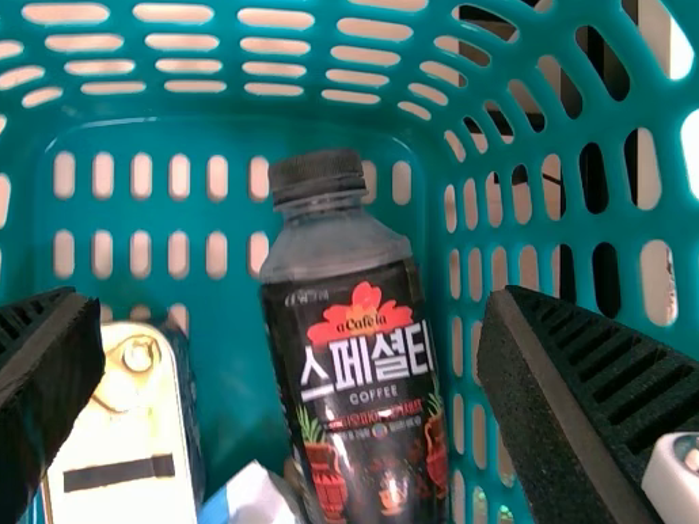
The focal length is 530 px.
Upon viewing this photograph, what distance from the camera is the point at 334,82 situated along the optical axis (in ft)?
0.730

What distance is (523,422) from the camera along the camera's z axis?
0.312 ft

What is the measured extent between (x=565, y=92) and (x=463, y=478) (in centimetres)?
16.2

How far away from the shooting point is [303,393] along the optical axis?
199 mm

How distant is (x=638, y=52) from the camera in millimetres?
137

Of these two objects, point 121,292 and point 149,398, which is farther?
point 121,292

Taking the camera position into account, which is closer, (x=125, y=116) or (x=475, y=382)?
(x=475, y=382)

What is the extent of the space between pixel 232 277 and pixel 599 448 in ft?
0.671

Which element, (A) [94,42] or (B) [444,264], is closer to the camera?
(A) [94,42]

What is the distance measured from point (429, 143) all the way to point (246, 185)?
9.1cm

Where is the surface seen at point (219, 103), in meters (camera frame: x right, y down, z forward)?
(-0.061, -0.074, 0.243)

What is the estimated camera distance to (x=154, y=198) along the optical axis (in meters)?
0.252

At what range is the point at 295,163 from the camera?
209 mm

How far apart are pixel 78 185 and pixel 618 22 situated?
0.748 feet

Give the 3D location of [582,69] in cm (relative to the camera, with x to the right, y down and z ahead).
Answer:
(6.8, -5.6, 15.5)

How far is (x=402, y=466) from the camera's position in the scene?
0.661 feet

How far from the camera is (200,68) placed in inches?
8.30
